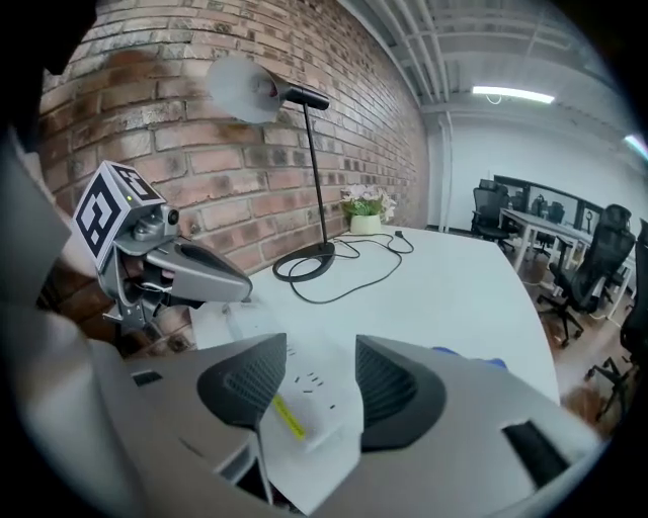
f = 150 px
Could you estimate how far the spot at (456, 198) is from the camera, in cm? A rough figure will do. 245
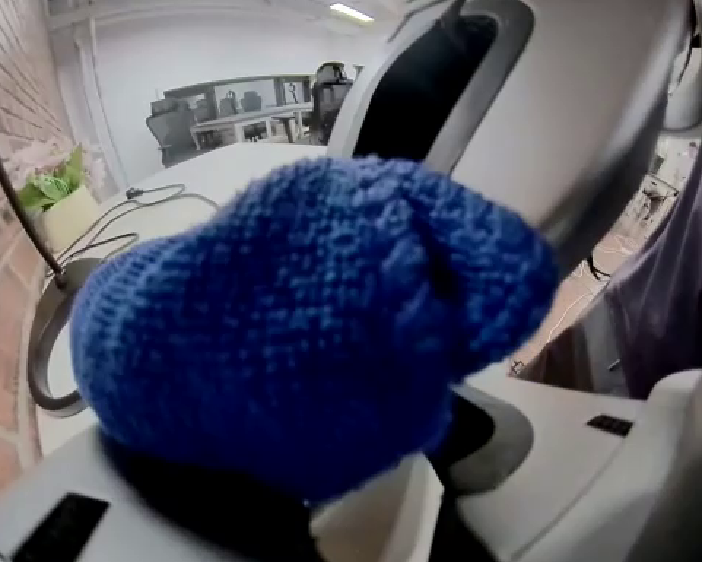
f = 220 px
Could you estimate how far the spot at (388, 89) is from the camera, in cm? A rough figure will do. 7
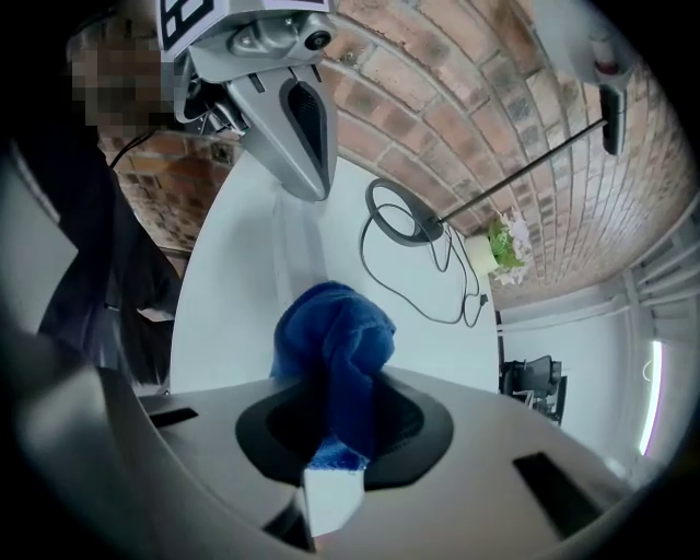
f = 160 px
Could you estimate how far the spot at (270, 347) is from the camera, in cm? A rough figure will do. 14
